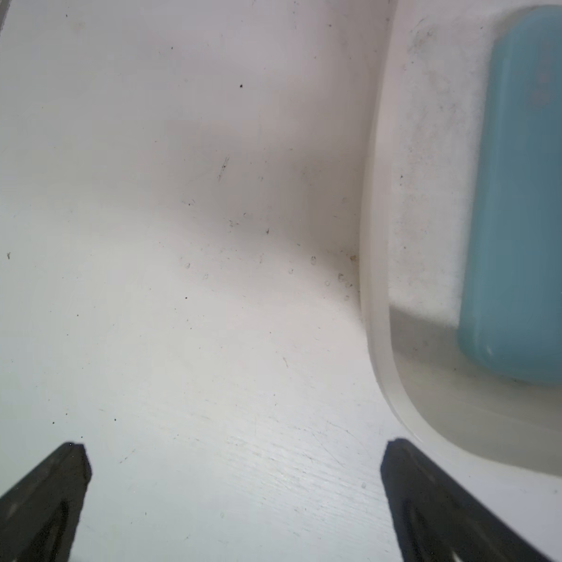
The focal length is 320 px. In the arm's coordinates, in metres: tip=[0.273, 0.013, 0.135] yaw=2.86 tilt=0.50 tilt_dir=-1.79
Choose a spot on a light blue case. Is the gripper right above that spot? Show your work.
Light blue case: pixel (561, 59)
Spot straight below the gripper: (244, 359)
Gap right in the picture ~ 0.203 m
Gap up in the picture ~ 0.181 m
Picture right, in the arm's axes = (cos(yaw), sin(yaw)) = (cos(2.86), sin(2.86)) = (-0.961, 0.278)
Picture up, in the arm's axes = (-sin(yaw), cos(yaw)) = (-0.278, -0.961)
Move = gap right * picture right + gap up * picture up = 0.203 * (-0.961, 0.278) + 0.181 * (-0.278, -0.961) = (-0.245, -0.118) m
Goal = tip + move = (0.273, 0.013) + (-0.245, -0.118) = (0.028, -0.105) m
Length of the move = sqrt((-0.245)**2 + (-0.118)**2) = 0.272 m
Lined up (within 0.02 m)? 0.272 >= 0.02, so no
